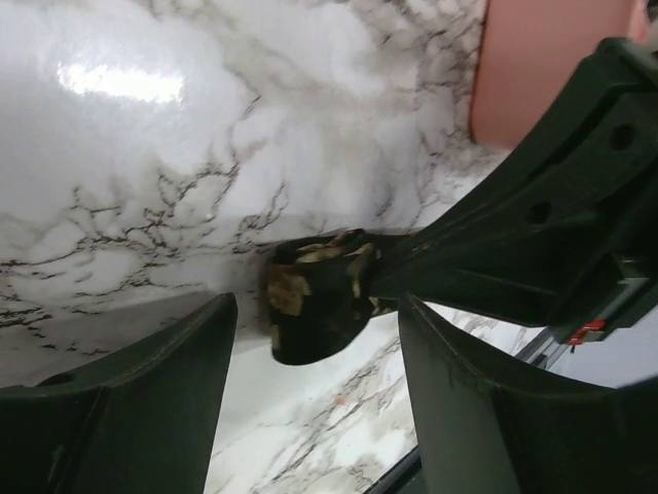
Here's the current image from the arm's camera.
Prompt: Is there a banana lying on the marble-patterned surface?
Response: No, there is no banana on the surface.

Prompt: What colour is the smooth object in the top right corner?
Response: Pink

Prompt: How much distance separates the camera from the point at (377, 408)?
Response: 10.6 inches

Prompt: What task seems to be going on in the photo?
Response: Handling a folded or rolled dark patterned strip

